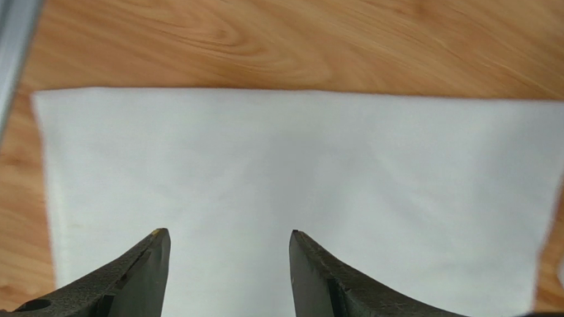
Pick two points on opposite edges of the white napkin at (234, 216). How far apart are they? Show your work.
True size ~ 49.1 cm
Edges: (49, 215), (551, 219)
Size in pixels = sqrt((551 - 49)**2 + (219 - 215)**2) = 502 px
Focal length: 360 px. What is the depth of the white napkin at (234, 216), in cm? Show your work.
Distance = focal length * true size / size in pixels = 360 * 49.1 / 502 = 35.2 cm
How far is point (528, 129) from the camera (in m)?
0.34
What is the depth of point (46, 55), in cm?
28.2
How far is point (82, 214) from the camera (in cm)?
31.3
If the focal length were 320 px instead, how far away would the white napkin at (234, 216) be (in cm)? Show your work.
Distance = focal length * true size / size in pixels = 320 * 49.1 / 502 = 31.3 cm
